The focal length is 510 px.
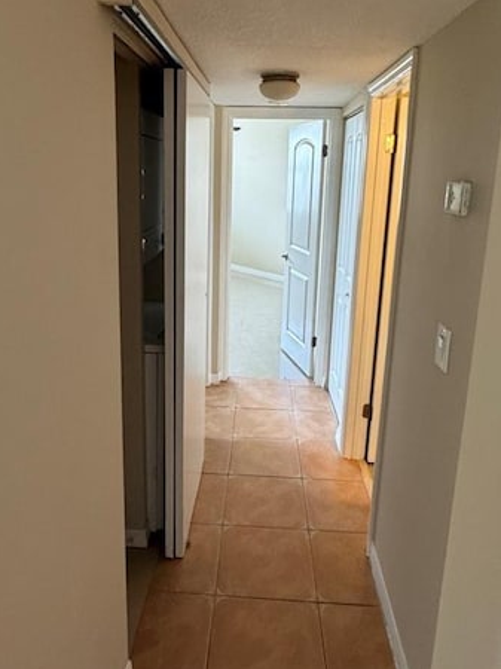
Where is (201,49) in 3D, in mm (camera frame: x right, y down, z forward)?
(-182, -1048, 1757)

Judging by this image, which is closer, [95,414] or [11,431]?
[11,431]

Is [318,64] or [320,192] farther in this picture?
[320,192]

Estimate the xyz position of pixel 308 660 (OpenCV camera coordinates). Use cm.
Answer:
(19, 111, 195)

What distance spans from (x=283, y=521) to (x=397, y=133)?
1.98 metres

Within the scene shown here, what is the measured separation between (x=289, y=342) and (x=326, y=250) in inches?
44.5

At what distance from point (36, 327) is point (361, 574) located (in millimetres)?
1951

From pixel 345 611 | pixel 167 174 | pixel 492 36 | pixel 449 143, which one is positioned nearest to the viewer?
pixel 492 36

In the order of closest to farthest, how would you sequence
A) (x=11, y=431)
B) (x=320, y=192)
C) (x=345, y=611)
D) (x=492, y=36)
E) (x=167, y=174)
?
(x=11, y=431)
(x=492, y=36)
(x=167, y=174)
(x=345, y=611)
(x=320, y=192)

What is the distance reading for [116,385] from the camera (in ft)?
4.71

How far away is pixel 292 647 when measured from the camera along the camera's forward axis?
200 cm

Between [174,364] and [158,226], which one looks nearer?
[174,364]

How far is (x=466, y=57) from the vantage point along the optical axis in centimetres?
135

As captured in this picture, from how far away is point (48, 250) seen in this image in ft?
3.03

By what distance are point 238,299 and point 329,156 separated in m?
3.41

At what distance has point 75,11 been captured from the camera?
0.95 m

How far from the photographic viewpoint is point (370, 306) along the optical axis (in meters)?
2.85

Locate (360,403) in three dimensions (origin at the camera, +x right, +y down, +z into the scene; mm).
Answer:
(618, 366, 3029)

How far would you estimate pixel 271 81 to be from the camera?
7.58 feet

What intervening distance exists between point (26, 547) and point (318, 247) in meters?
3.27

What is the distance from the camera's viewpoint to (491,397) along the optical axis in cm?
136

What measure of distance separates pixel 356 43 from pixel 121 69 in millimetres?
876

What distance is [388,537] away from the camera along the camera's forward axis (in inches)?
83.5
